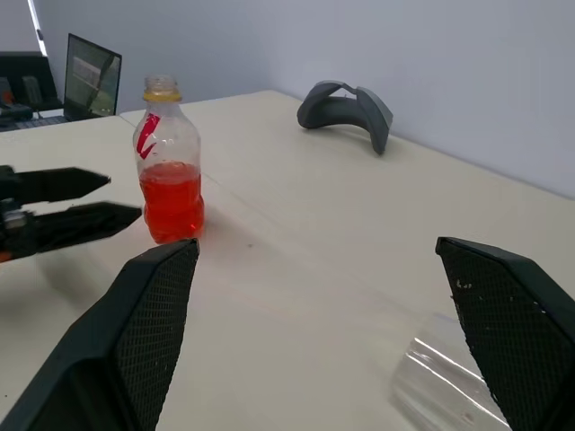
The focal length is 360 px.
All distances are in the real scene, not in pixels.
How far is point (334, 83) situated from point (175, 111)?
1.123 feet

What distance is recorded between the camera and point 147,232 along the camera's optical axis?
369 millimetres

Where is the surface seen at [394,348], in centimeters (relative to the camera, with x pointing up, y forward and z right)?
(-10.5, 27.7, 8.8)

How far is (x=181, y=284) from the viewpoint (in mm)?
88

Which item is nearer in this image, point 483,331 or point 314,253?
point 483,331

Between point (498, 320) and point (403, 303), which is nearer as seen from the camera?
point (498, 320)

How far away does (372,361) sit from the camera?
26.6 centimetres

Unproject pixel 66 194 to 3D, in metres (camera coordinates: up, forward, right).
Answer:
(0.018, 0.295, -0.180)

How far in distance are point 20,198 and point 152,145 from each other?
105 millimetres

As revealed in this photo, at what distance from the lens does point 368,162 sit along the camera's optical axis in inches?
23.05

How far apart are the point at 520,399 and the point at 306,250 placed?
1.008 ft

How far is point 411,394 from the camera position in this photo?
0.246 metres

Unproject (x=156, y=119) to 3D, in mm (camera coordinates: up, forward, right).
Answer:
(82, 305, -108)

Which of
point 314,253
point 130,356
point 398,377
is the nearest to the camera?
point 130,356

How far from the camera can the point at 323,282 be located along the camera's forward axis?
336mm

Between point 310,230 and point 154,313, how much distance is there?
340 millimetres

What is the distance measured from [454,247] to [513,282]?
0.079ft

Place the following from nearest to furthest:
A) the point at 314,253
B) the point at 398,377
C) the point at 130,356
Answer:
the point at 130,356, the point at 398,377, the point at 314,253

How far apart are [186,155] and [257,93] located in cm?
57.0

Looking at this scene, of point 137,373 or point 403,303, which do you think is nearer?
point 137,373

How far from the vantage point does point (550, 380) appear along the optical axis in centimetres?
6.1

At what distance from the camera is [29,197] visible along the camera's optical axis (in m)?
0.270

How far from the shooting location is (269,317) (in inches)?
11.64
